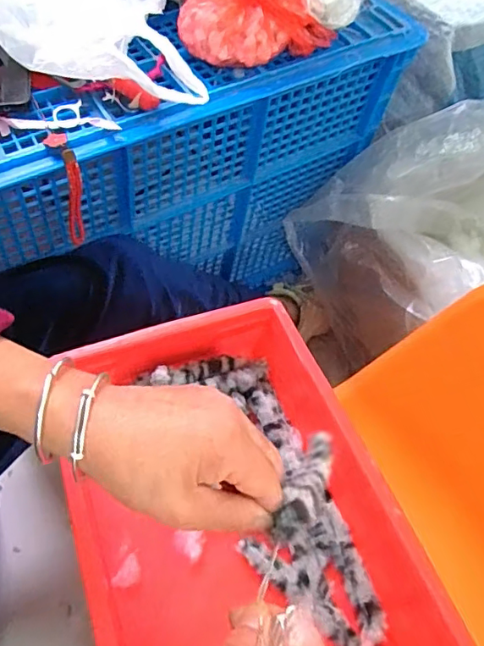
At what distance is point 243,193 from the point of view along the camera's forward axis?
0.691m

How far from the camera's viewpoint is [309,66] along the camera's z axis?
556mm

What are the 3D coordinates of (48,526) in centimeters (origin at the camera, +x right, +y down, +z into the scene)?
(-29.1, 29.3, 79.3)

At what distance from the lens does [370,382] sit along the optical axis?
559mm

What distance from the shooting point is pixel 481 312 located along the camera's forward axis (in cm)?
44.0

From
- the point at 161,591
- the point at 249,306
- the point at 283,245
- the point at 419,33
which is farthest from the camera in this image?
the point at 283,245

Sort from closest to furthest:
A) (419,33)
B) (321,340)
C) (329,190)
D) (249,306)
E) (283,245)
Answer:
(249,306) → (419,33) → (329,190) → (283,245) → (321,340)

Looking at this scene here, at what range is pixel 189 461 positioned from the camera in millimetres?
297

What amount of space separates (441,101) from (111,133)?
479 millimetres

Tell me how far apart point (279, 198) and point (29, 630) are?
0.678 m

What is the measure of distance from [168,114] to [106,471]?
0.353 m

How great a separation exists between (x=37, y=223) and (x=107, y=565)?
0.328m

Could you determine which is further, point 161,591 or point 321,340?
point 321,340

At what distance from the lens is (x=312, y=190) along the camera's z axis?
78.3 cm

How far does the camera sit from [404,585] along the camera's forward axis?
1.601 ft

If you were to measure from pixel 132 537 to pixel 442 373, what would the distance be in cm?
30.5

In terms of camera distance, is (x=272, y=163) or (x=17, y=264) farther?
(x=272, y=163)

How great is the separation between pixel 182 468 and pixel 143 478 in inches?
0.87

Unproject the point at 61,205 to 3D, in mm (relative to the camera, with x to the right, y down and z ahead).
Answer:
(-194, -126, 515)

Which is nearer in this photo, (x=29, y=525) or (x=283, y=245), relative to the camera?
(x=29, y=525)

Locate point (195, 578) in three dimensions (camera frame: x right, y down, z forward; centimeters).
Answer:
(-4.6, 21.2, 49.1)

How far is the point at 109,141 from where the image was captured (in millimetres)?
469

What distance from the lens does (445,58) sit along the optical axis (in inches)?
26.11
